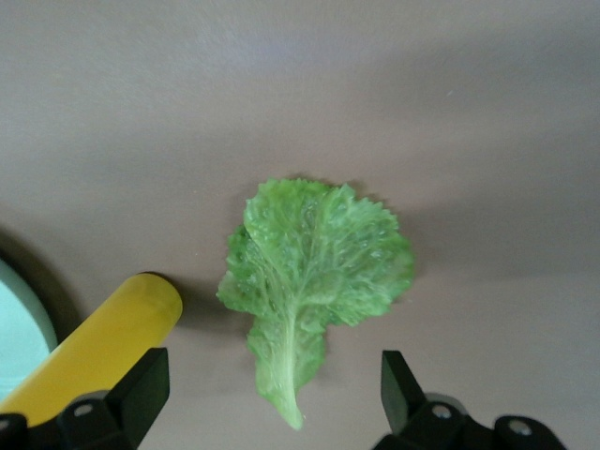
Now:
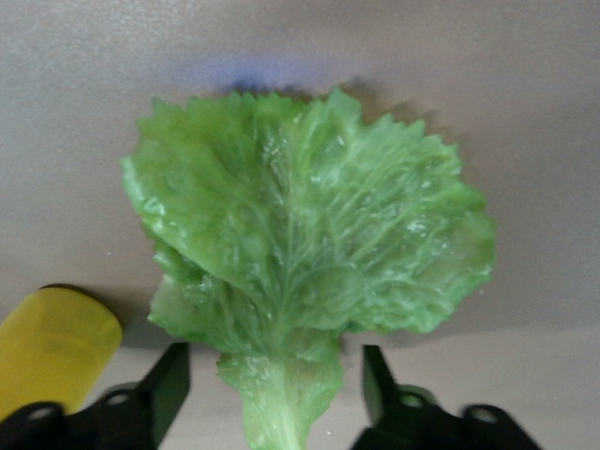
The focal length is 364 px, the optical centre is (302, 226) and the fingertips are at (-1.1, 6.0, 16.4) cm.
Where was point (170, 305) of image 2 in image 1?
[228, 289]
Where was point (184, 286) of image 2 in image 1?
[238, 279]
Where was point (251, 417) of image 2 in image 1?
[264, 372]
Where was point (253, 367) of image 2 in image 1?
[272, 333]
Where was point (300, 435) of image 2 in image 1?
[294, 387]
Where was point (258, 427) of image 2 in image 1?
[268, 380]
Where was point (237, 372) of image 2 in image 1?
[261, 338]
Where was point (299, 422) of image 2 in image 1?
[295, 378]
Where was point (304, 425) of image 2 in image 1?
[296, 384]
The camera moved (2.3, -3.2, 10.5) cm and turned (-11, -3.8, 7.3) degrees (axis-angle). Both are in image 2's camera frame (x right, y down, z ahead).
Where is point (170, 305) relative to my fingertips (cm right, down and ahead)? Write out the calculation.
Match in image 1: (228, 289)
Lens distortion: small
With the camera's turn undone = (228, 289) rotated by (11, 3.8, -7.3) degrees = (258, 225)
Parallax in x = 258 − 170 = 88 px
Pixels from centre = 258 − 302 = -44 px
Depth = (focal length × move right − pixels from centre × move ahead) ÷ parallax = (364 × 2.3 − (-44) × 10.5) ÷ 88 = (837.2 − (-462)) ÷ 88 = 1299.2 ÷ 88 = 14.8 cm
Right of the camera = (x − centre x) × depth ÷ focal length = (170 − 302) × 14.8 ÷ 364 = -5.4 cm
Down from the camera = (y − centre y) × depth ÷ focal length = (305 − 226) × 14.8 ÷ 364 = 3.2 cm
From the fingertips = (right, down, depth) − fingertips = (-5.4, 3.2, 14.8) − (-1.1, 6.0, 16.4) = (-4.3, -2.8, -1.6) cm
Between the fingers? no
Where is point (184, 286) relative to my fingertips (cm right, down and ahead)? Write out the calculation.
Match in image 1: (238, 279)
Lens distortion: small
With the camera's turn undone = (238, 279) rotated by (11, 3.8, -7.3) degrees = (266, 215)
Parallax in x = 266 − 184 = 82 px
Pixels from centre = 266 − 302 = -36 px
Depth = (focal length × move right − pixels from centre × move ahead) ÷ parallax = (364 × 2.3 − (-36) × 10.5) ÷ 82 = (837.2 − (-378)) ÷ 82 = 1215.2 ÷ 82 = 14.8 cm
Right of the camera = (x − centre x) × depth ÷ focal length = (184 − 302) × 14.8 ÷ 364 = -4.8 cm
Down from the camera = (y − centre y) × depth ÷ focal length = (286 − 226) × 14.8 ÷ 364 = 2.4 cm
From the fingertips = (right, down, depth) − fingertips = (-4.8, 2.4, 14.8) − (-1.1, 6.0, 16.4) = (-3.7, -3.6, -1.6) cm
Between the fingers? no
